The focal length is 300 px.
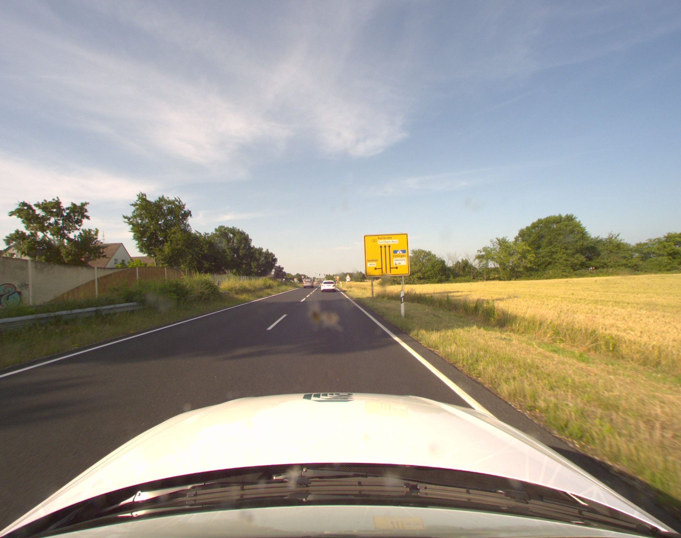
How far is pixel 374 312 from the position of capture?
44.7 feet

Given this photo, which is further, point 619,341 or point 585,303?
point 585,303

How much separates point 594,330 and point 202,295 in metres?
18.4

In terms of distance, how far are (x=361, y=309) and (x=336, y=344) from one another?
8.12 meters

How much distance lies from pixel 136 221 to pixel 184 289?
4073 centimetres

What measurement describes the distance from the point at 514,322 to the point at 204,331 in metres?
10.8

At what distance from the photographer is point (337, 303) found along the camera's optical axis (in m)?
19.3

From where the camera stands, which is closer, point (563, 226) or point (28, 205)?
point (28, 205)

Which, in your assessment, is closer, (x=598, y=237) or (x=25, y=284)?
(x=25, y=284)

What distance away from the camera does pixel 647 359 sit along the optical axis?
702 cm

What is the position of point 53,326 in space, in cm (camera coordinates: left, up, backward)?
(766, -152, -761)

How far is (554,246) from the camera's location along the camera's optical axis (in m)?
77.2

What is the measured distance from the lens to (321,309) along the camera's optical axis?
15375mm

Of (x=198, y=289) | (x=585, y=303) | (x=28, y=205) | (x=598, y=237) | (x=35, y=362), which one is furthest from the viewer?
(x=598, y=237)

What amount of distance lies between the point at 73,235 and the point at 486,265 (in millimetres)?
73357

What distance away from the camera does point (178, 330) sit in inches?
360

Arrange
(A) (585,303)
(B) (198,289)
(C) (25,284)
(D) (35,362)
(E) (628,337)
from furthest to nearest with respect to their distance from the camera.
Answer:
(C) (25,284), (B) (198,289), (A) (585,303), (E) (628,337), (D) (35,362)

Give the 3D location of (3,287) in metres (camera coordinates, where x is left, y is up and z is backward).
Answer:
(21.34, -1.15, -17.94)

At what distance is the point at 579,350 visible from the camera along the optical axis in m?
8.25

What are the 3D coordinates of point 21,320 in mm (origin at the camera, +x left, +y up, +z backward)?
(8209, -1300, -7307)

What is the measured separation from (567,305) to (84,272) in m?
34.0

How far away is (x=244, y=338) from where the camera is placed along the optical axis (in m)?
7.85

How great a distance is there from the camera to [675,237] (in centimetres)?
8120
